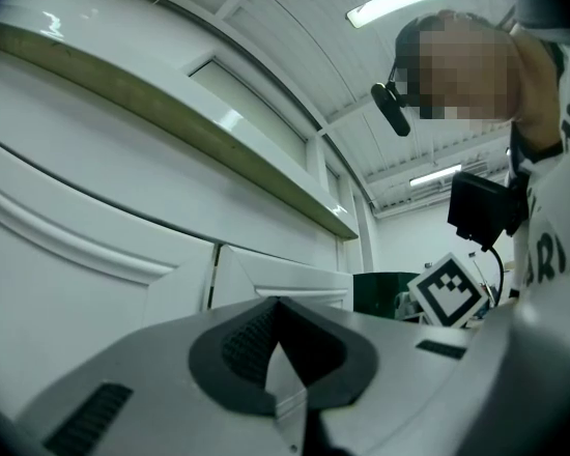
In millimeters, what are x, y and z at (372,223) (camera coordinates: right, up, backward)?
(2105, 100, -3488)

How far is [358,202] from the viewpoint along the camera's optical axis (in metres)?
3.229

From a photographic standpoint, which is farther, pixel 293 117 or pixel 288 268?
pixel 293 117

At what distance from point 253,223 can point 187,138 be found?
12.7cm

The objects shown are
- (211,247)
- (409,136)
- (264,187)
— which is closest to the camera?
(211,247)

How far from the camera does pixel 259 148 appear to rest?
0.169 metres

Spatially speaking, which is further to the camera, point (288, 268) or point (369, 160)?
point (369, 160)

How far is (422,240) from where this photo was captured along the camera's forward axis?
123.03 inches

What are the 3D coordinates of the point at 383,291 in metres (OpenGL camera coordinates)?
(0.467, -0.303, -0.644)

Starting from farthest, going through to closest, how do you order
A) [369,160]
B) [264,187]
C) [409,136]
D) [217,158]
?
[369,160] → [409,136] → [264,187] → [217,158]

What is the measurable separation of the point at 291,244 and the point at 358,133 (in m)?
2.764

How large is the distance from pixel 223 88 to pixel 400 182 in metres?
3.830

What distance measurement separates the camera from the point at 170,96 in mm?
93

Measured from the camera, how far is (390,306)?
63.0cm

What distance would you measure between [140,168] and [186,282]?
11.0 cm

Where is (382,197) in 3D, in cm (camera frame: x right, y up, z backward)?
(258.6, 78.6, -370.3)

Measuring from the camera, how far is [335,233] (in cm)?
38.2

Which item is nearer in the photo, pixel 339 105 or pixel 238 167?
pixel 238 167

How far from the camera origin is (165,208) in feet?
0.382

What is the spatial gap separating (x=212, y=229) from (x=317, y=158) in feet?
6.451

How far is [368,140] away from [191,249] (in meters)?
3.044

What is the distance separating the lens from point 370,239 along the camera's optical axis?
284.5cm

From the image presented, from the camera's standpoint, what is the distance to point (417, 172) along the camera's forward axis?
2624 mm
